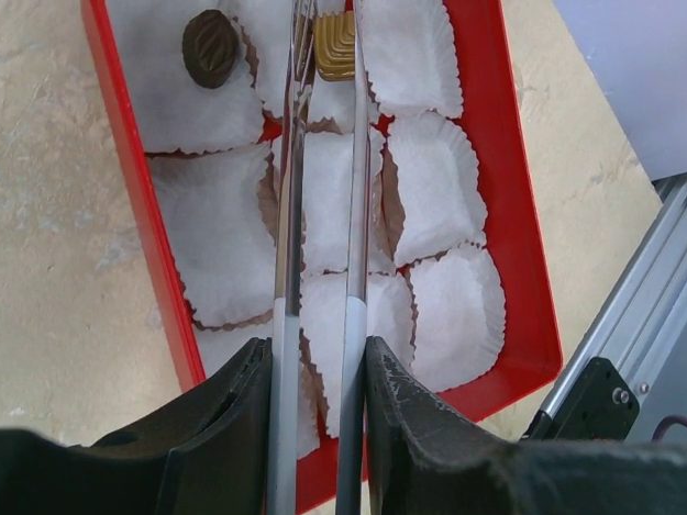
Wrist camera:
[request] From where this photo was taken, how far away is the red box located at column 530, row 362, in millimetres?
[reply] 291 millimeters
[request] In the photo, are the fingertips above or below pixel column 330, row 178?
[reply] below
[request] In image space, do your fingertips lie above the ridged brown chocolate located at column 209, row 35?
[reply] no
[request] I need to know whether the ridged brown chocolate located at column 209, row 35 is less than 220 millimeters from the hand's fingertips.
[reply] yes
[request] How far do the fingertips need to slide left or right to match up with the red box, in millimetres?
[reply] right by 122 millimeters
